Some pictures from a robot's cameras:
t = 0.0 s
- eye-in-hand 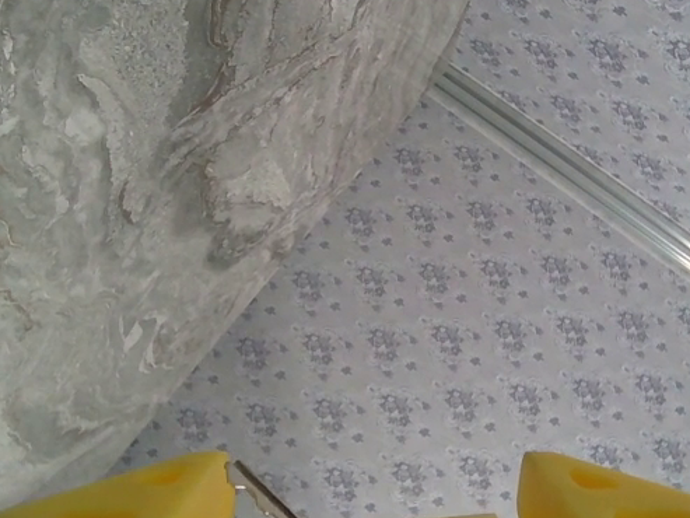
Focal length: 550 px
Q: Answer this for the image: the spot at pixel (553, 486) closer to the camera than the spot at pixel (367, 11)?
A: Yes.
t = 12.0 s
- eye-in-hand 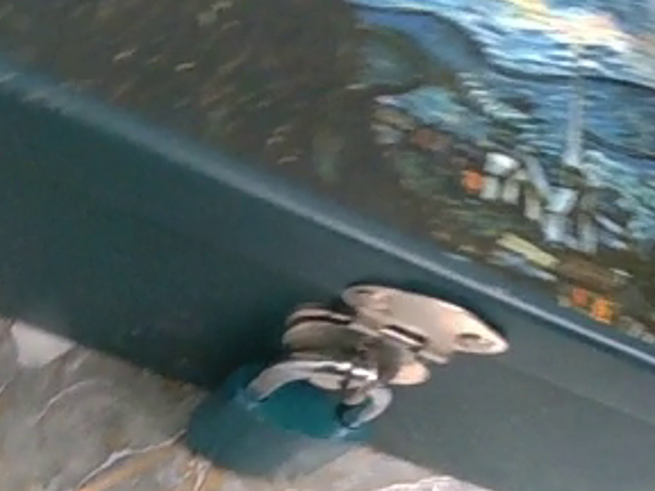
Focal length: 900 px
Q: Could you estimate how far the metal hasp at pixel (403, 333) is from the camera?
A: 120 millimetres.
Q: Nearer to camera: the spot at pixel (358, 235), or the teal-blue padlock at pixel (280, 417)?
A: The spot at pixel (358, 235).
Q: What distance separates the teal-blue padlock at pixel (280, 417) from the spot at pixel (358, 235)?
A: 49 millimetres.
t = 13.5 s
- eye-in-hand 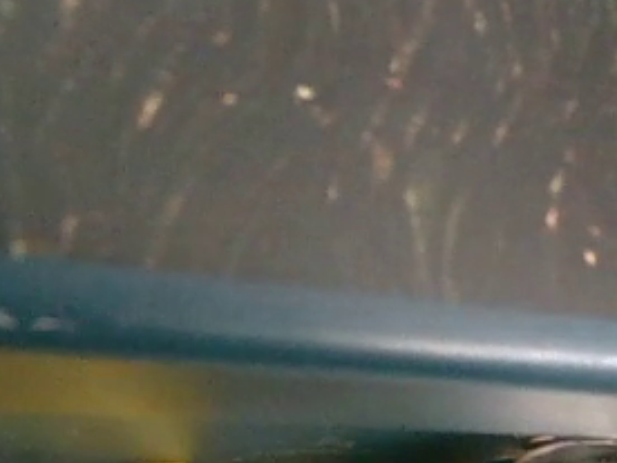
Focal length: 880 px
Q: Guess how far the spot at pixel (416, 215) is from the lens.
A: 41 millimetres.
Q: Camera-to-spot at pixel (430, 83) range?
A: 43 millimetres.
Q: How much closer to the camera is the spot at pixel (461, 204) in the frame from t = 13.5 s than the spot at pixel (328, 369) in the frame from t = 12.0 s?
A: 93 millimetres.
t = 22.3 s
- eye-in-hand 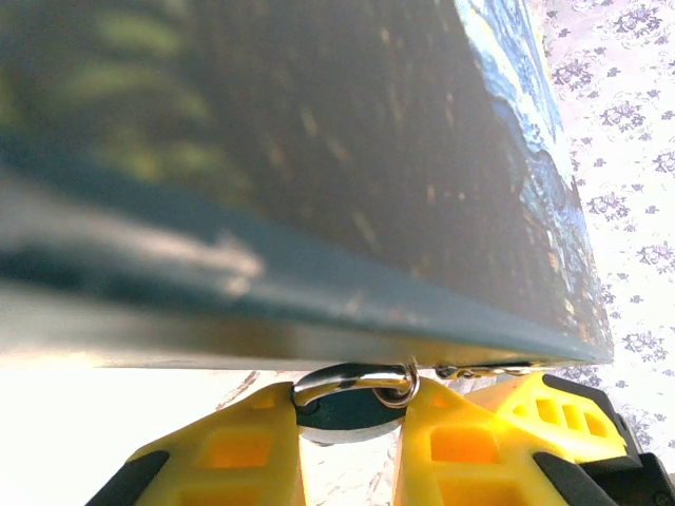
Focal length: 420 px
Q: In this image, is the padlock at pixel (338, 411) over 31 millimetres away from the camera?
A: Yes.
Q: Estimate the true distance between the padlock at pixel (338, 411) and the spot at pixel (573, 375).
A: 613 millimetres.
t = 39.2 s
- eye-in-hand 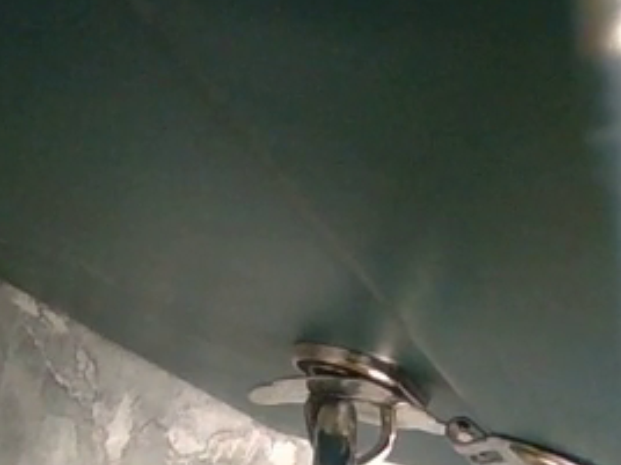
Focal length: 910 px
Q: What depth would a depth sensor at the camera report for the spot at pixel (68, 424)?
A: 122 millimetres.
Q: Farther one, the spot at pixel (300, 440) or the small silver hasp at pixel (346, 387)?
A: The spot at pixel (300, 440).
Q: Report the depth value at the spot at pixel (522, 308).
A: 62 millimetres.
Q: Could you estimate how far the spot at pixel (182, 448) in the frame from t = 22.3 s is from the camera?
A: 64 millimetres.
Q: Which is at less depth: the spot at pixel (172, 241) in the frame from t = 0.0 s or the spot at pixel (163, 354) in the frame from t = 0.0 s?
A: The spot at pixel (172, 241) in the frame from t = 0.0 s.
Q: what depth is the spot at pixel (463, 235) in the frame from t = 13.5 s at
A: 41 millimetres.
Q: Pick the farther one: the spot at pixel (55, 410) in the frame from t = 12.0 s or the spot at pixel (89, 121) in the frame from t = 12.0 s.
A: The spot at pixel (55, 410) in the frame from t = 12.0 s.
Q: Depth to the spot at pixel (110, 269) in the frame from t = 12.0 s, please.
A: 133 millimetres.
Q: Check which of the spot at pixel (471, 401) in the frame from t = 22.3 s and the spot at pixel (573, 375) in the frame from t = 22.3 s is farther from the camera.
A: The spot at pixel (573, 375) in the frame from t = 22.3 s.
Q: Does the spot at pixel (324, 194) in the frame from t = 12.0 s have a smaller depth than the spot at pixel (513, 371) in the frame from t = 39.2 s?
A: No.
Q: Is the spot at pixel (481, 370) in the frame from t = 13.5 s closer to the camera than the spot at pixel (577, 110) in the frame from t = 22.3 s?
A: Yes.
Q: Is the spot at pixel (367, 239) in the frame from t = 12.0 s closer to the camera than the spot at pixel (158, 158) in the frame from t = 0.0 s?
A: Yes.
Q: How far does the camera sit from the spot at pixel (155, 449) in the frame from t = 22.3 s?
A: 62 millimetres.
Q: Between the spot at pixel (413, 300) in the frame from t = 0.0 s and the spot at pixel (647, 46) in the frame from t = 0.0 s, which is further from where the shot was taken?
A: The spot at pixel (413, 300) in the frame from t = 0.0 s.
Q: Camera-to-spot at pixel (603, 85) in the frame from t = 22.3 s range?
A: 539 millimetres.
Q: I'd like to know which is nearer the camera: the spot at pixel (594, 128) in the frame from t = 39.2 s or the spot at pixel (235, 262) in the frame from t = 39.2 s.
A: The spot at pixel (594, 128) in the frame from t = 39.2 s.
